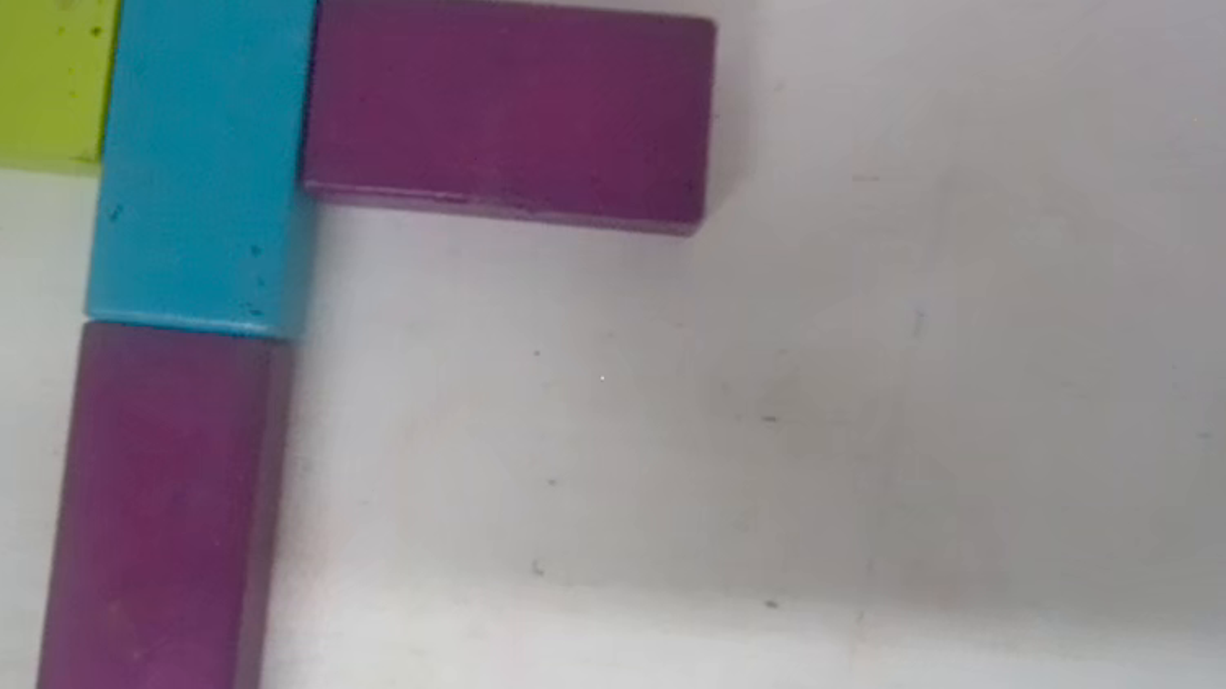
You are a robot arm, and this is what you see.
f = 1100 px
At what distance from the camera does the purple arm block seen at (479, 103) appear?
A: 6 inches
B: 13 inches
A: 6 inches
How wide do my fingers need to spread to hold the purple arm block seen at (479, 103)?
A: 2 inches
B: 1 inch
B: 1 inch
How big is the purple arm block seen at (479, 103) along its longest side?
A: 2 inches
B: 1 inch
A: 2 inches
